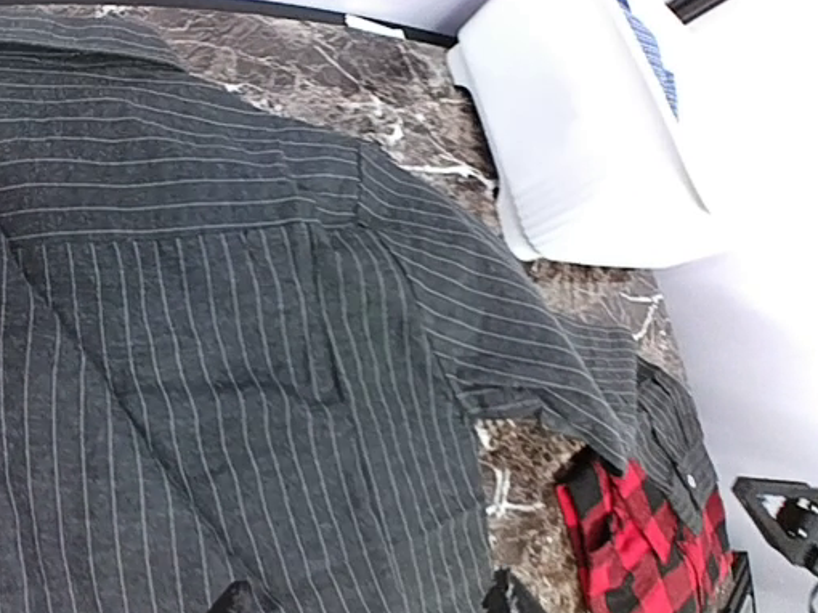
[request] Would a person carrying the plaid shirt at [651, 573] over to the pinstripe cloth at [188, 349] have to move it toward the right or the left side of the photo?
(A) left
(B) right
[reply] A
[request] Suppose the pinstripe cloth at [188, 349] doesn't move. Would the plaid shirt at [651, 573] have to travel farther from the camera or closer to the camera to reach it?
(A) closer
(B) farther
[reply] A
